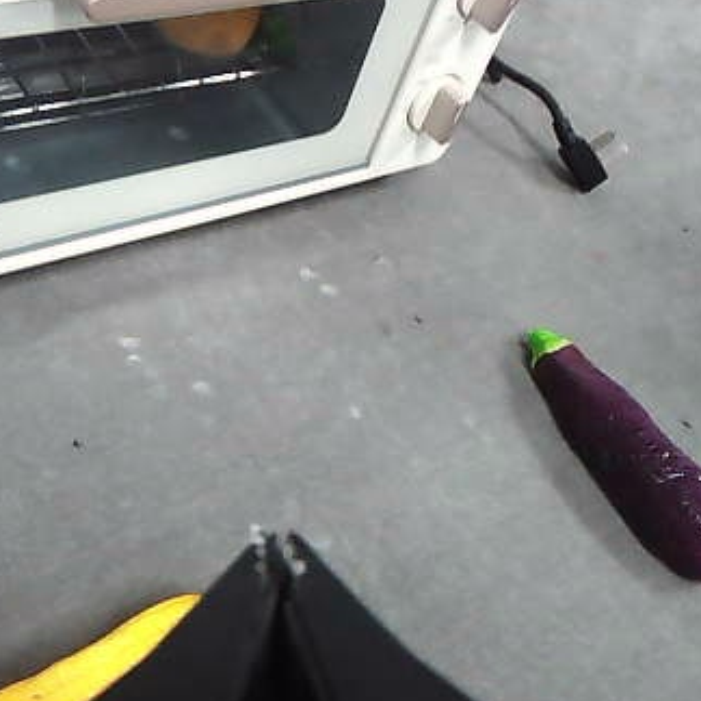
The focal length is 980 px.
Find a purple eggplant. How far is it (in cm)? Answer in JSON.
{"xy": [682, 518], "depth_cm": 48.2}
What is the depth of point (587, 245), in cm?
65.1
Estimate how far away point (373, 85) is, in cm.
53.0
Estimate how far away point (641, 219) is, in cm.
68.4
